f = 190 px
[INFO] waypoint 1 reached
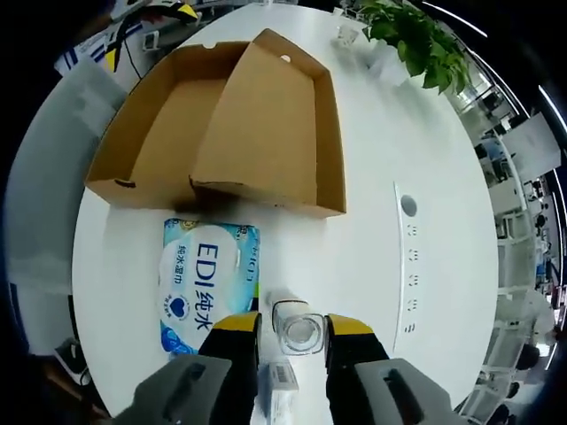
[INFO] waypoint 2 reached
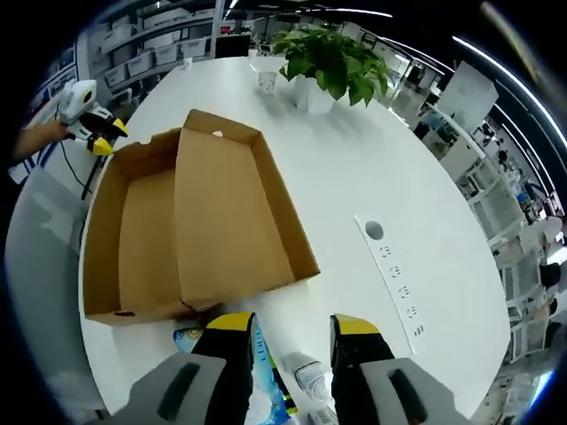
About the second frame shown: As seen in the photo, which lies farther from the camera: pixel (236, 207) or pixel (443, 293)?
pixel (443, 293)
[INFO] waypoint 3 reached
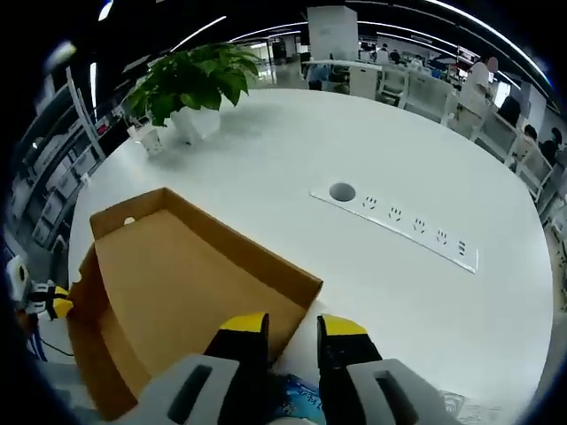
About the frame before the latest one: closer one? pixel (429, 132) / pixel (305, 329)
pixel (305, 329)
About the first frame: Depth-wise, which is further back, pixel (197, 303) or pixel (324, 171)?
pixel (324, 171)
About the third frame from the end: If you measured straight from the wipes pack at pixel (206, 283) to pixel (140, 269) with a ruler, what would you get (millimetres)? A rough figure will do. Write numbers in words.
one hundred thirty-five millimetres
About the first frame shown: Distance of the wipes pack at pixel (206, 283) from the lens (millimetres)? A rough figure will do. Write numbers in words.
one hundred thirty-eight millimetres
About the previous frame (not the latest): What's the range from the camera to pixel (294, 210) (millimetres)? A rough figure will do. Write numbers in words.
two hundred sixty-five millimetres
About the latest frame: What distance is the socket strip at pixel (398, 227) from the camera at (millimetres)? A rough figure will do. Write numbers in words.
two hundred thirty-five millimetres
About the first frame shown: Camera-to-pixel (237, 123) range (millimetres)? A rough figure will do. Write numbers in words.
one hundred sixty-four millimetres
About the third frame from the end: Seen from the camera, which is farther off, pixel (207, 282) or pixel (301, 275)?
pixel (301, 275)
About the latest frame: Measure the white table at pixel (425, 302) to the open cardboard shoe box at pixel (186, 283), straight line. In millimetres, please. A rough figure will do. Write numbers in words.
two hundred seventy-nine millimetres
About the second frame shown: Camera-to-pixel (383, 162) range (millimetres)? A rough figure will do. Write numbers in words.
four hundred sixty millimetres
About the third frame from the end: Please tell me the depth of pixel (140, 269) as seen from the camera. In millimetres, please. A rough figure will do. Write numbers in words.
one hundred eighty millimetres
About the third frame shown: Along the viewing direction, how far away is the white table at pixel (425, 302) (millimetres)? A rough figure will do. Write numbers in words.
one hundred seventy millimetres
